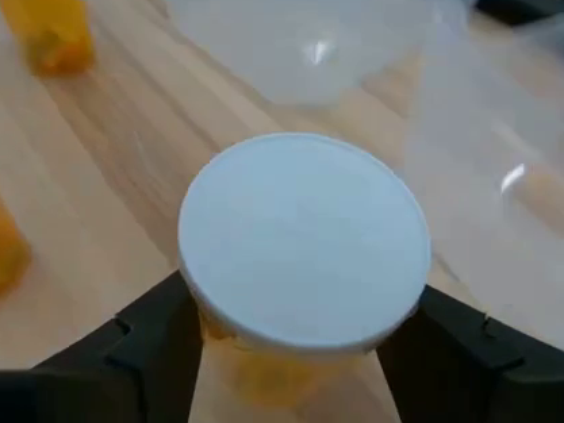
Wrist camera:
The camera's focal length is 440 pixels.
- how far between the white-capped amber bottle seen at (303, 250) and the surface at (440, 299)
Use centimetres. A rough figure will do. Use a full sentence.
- distance from the white-capped amber bottle seen at (303, 250) to the surface at (440, 299) is roughly 3 centimeters
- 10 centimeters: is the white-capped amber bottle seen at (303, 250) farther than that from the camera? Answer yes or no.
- No
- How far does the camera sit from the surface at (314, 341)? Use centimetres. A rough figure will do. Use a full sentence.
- From the viewpoint of this photo, the surface at (314, 341) is 7 centimeters away.
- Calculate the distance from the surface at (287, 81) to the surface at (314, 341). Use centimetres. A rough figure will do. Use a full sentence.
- In the real scene, the surface at (287, 81) and the surface at (314, 341) are separated by 20 centimeters, point to point.
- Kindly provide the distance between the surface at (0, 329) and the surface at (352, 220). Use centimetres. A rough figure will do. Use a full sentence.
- The 3D distance between the surface at (0, 329) and the surface at (352, 220) comes to 14 centimeters.
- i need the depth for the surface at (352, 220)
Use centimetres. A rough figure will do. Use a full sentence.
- The surface at (352, 220) lies at roughly 8 centimeters from the camera.
